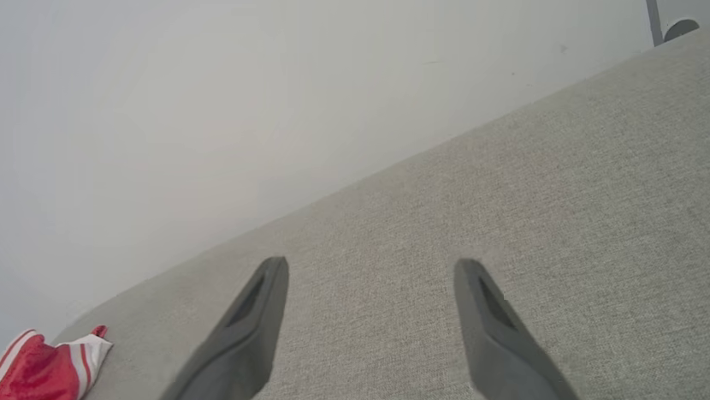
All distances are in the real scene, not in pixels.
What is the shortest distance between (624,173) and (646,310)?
0.318 feet

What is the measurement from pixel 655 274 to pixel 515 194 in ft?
0.338

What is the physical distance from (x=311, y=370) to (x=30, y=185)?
0.708 m

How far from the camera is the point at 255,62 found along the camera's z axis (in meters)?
0.563

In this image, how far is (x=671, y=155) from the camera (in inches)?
9.34

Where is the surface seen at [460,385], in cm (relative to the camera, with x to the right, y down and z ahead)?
(5.0, 8.9, 20.2)

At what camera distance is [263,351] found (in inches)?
3.40

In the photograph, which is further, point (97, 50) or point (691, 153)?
point (97, 50)

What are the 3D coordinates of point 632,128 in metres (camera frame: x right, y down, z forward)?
(0.184, -0.047, 0.274)

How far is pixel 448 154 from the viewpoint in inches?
14.88

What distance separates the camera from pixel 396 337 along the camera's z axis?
0.243 meters

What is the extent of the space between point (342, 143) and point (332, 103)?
0.062 meters

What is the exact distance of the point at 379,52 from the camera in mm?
538

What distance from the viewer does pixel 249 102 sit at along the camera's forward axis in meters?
0.595

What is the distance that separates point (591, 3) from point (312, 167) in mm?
417

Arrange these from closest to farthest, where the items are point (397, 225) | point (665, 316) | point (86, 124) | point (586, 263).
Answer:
point (665, 316)
point (586, 263)
point (397, 225)
point (86, 124)

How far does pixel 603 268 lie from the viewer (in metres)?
0.206

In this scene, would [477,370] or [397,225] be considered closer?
[477,370]

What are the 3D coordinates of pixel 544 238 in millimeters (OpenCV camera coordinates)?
(108, 22, 239)

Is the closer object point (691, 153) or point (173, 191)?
point (691, 153)

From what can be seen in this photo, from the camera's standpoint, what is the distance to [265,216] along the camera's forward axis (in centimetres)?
70.2

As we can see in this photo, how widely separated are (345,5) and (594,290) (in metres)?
0.437

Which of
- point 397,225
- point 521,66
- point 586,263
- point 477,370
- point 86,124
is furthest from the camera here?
point 86,124
